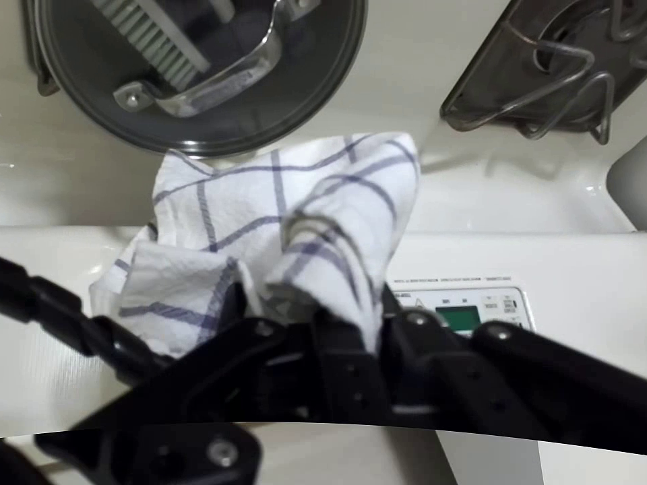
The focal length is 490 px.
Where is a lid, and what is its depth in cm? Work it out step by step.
Position in the image: (135, 71)
Endpoints: (54, 78), (343, 78)
Apparent size = 343 − 54 = 289 px
Real size ≈ 15.8 cm
Distance = focal length × real size ÷ apparent size = 490 × 15.8 ÷ 289 = 26.8 cm
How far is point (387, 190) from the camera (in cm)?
14.7
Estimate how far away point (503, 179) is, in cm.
62.3
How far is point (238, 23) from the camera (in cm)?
29.6
